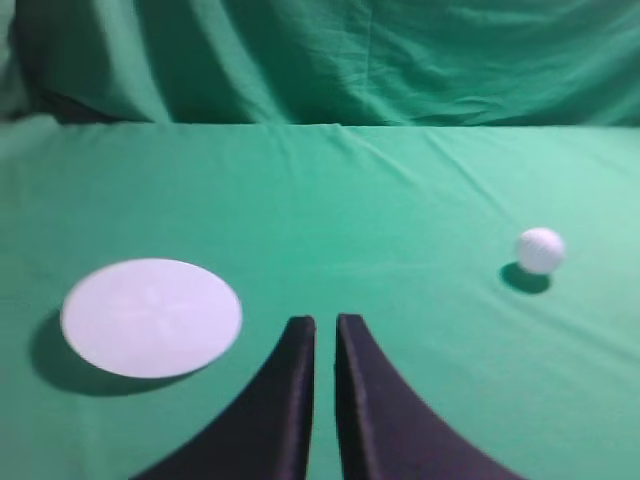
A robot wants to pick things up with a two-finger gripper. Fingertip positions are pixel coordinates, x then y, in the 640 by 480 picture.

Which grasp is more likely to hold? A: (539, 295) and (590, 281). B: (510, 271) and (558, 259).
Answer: B

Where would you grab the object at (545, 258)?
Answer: [[490, 254], [578, 272]]

